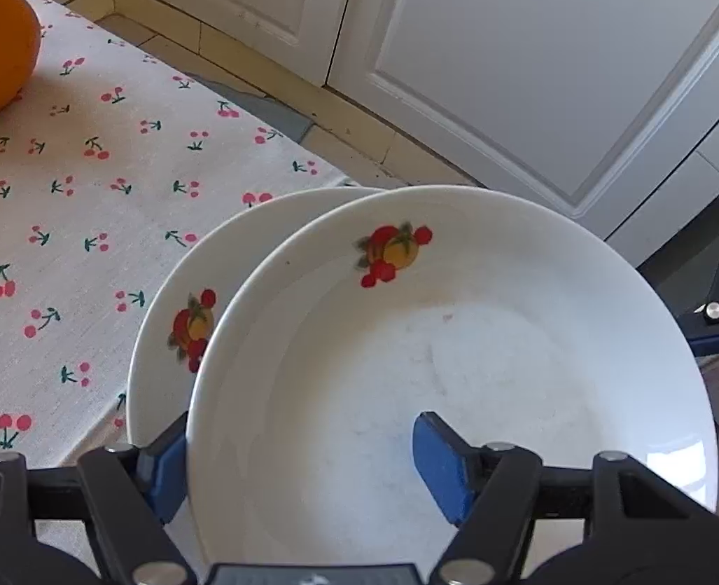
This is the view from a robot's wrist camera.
Would you say the point at (x=592, y=275) sits under 0.3 m away from the camera? True or false? True
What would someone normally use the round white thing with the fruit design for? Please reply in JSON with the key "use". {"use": "serving or eating food"}
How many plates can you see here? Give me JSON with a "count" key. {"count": 2}
How far back from the lens is the point at (x=276, y=83) in m? Digits only. 0.996
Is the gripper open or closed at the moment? It's open.
What's the depth of the point at (x=472, y=46) in this frame in m? Digits only. 0.724
How far from the camera would you say the coarse cherry-print tablecloth at (x=40, y=221) is in m? Digits only. 0.208
